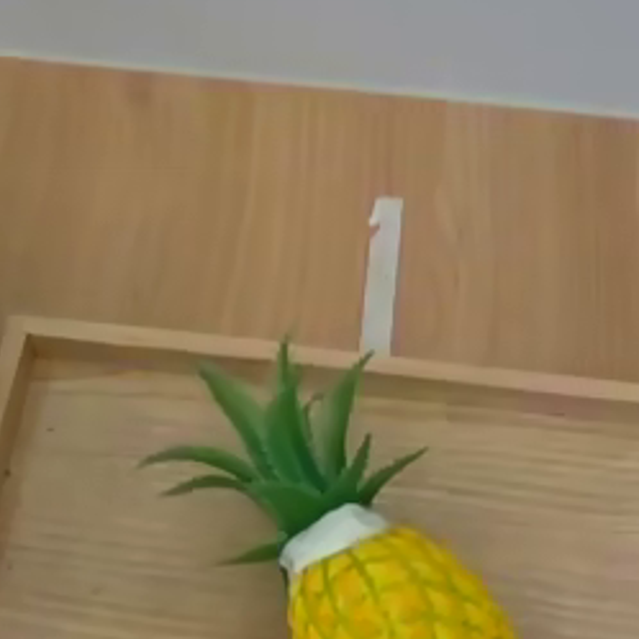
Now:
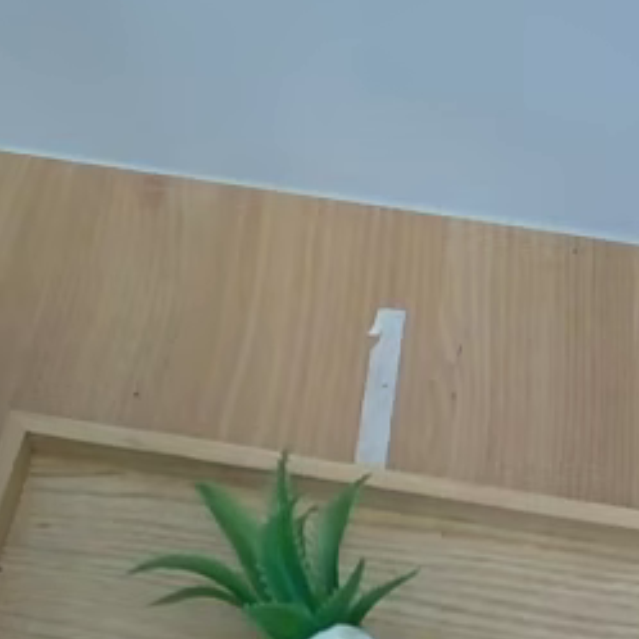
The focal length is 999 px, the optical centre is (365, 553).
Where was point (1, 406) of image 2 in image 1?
[0, 311]
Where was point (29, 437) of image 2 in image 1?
[31, 340]
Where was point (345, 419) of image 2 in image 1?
[346, 309]
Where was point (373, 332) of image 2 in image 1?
[372, 221]
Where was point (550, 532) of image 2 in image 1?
[558, 411]
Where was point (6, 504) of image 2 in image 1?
[11, 407]
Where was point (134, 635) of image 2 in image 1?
[147, 530]
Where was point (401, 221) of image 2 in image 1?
[395, 106]
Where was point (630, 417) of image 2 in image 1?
[635, 294]
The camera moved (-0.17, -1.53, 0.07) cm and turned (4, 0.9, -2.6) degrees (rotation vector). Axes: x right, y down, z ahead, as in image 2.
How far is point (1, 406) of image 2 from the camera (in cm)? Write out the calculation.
In image 1: (0, 311)
Lens distortion: small
With the camera's turn undone = (0, 311) rotated by (-4, -0.9, 2.6) degrees = (-3, 366)
Shift in y = 366 - 406 = -40 px
Pixels from centre = 366 - 553 = -187 px
Depth = (focal length · move down - pixels from centre · move ahead) / shift = (999 · (-1.53) - (-187) · 0.07) / (-40) = (-1528.47 - (-13.09)) / (-40) = -1515.38 / (-40) = 37.9 cm
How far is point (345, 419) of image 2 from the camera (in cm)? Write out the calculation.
In image 1: (346, 309)
Lens distortion: small
With the camera's turn undone = (346, 309) rotated by (-4, -0.9, 2.6) degrees = (340, 381)
Shift in y = 381 - 419 = -38 px
Pixels from centre = 381 - 553 = -172 px
Depth = (focal length · move down - pixels from centre · move ahead) / shift = (999 · (-1.53) - (-172) · 0.07) / (-38) = (-1528.47 - (-12.04)) / (-38) = -1516.43 / (-38) = 39.9 cm
